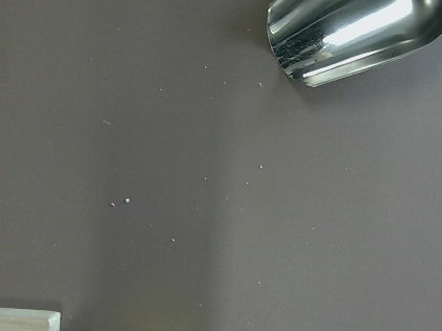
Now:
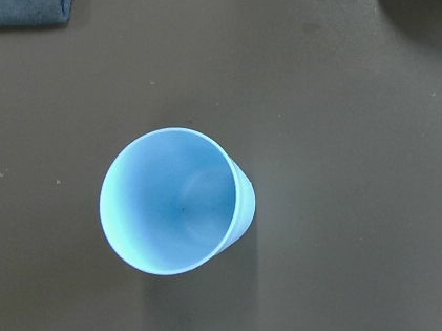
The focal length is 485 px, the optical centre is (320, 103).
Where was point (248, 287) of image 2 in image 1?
out of view
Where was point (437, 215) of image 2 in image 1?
[7, 13]
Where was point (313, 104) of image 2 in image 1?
out of view
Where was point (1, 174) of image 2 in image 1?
out of view
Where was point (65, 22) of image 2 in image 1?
out of view
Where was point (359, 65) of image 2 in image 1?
out of view
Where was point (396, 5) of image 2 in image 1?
out of view
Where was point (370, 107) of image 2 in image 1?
out of view
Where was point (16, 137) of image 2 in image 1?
out of view
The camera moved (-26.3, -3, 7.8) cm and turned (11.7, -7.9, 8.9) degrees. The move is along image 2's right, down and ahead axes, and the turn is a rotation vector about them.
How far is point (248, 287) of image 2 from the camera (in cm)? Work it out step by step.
Match in image 1: out of view, so can't triangulate
Depth by eye: about 32.1 cm
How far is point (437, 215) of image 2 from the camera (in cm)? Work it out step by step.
Match in image 1: (7, 13)
Lens distortion: small
Corrected for the turn = (7, 13) rotated by (-11.7, 7.9, -8.9) degrees = (94, 156)
Parallax in x = 94 - 437 = -343 px
Pixels from centre = 94 - 320 = -226 px
Depth = (focal length * move right - pixels from centre * move ahead) / parallax = (485 * (-26.3) - (-226) * 7.8) / (-343) = (-12755.5 - (-1762.8)) / (-343) = -10992.7 / (-343) = 32.0 cm
